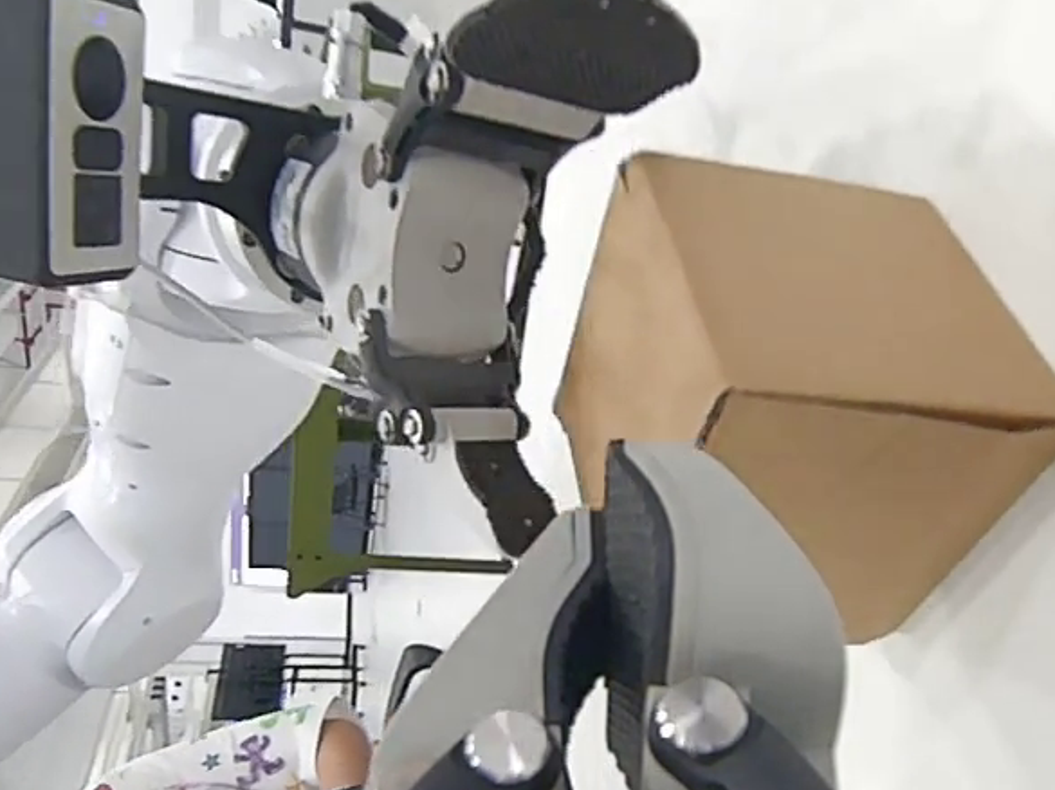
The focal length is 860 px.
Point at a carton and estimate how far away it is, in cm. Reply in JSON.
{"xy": [796, 363], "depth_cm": 16.1}
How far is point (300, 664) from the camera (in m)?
4.744
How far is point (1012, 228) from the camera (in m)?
0.196
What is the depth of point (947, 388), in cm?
16.8
